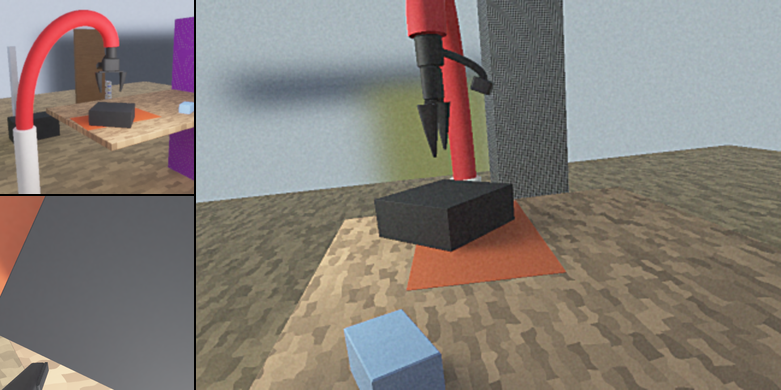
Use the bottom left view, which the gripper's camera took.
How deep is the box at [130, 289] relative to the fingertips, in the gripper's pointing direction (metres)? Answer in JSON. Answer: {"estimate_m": 0.069}
